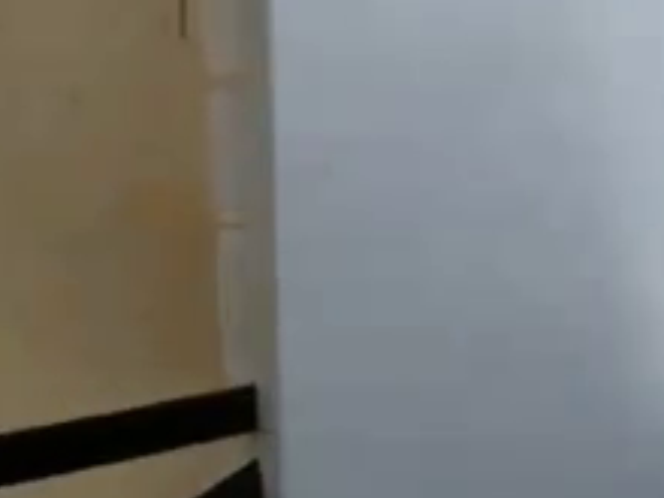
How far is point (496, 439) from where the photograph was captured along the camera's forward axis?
2.90 inches

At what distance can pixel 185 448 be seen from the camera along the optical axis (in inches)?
5.92

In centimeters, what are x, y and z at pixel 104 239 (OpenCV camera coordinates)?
(-3.2, -0.1, 14.6)

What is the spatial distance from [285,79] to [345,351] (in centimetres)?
2.0

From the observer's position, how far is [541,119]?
7.2 centimetres

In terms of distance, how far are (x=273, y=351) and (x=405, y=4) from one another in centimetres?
2.7

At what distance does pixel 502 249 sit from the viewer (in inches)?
2.86

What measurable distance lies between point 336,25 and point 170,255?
0.262 ft

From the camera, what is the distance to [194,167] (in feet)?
0.470

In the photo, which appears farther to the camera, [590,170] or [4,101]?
[4,101]

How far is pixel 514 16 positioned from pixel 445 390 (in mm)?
28

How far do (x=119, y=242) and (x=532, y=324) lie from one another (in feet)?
0.283

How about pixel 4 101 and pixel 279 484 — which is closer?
pixel 279 484

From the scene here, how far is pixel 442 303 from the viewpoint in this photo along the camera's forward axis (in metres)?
0.073

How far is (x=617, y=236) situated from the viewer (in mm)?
72

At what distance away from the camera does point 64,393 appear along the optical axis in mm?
151

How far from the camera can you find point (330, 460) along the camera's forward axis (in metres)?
0.074

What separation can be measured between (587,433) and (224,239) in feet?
0.264

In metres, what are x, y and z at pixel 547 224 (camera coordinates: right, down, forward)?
(0.016, -0.002, 0.072)

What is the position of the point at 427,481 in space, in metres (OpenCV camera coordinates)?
(0.007, 0.018, 0.074)

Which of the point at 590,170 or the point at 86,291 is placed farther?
the point at 86,291
